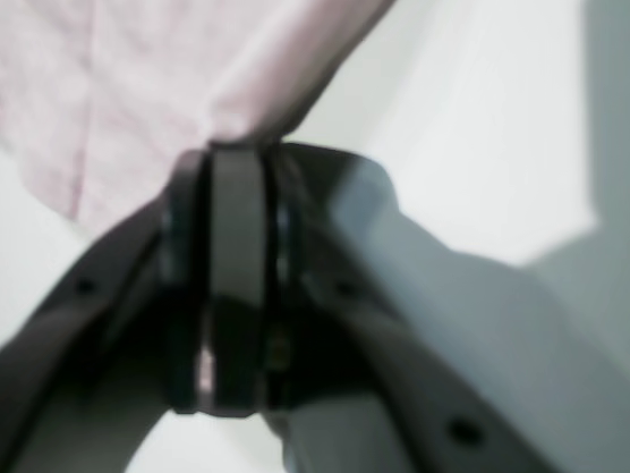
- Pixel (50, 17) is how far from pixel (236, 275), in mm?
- About 132 mm.
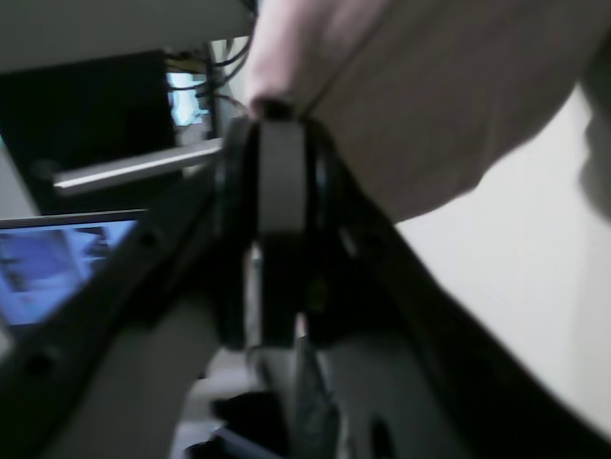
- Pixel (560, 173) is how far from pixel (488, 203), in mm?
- About 59 mm.
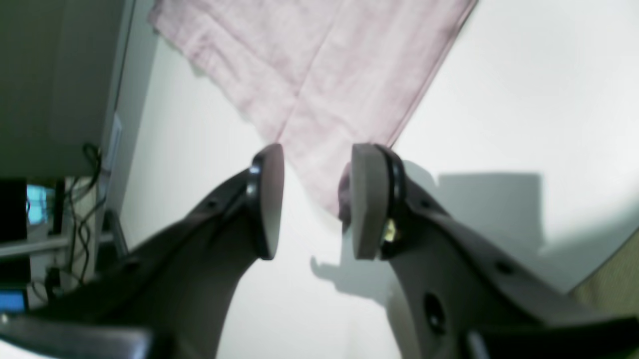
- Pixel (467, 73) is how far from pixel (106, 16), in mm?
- About 620 mm.
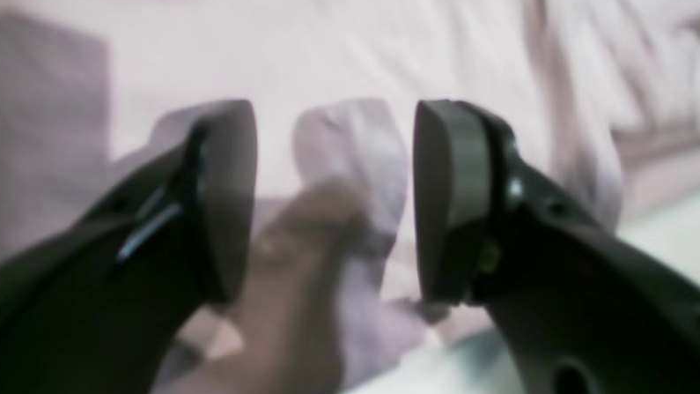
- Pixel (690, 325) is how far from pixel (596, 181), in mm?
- About 142 mm.
